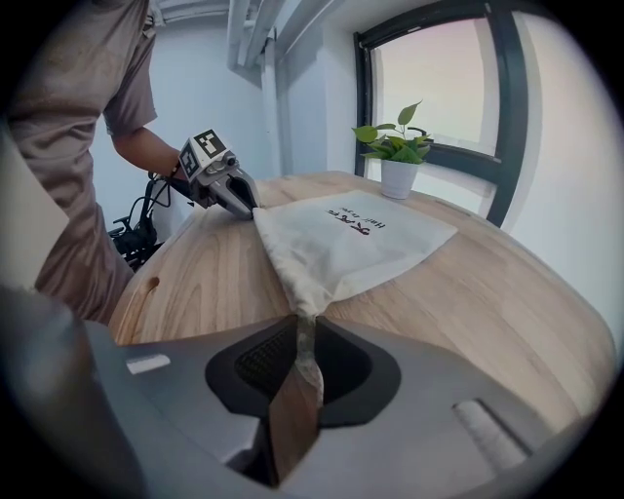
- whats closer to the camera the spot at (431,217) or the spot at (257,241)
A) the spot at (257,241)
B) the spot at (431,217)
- A
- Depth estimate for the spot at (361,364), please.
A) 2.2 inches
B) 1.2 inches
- A
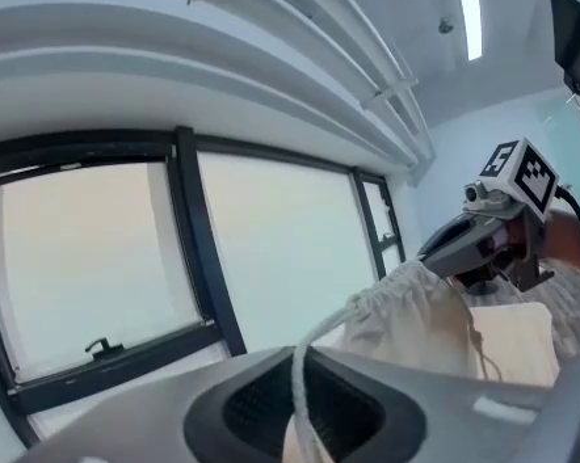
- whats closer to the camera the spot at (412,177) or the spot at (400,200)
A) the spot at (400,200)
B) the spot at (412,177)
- A
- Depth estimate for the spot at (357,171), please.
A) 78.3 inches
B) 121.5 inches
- A
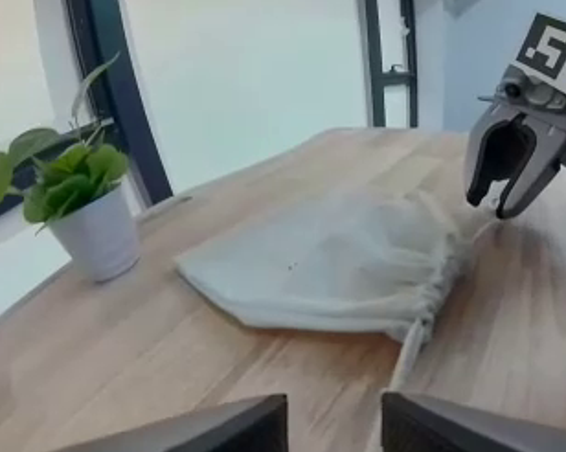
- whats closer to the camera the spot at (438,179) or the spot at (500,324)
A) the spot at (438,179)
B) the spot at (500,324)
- B
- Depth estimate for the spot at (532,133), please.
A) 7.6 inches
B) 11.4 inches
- A
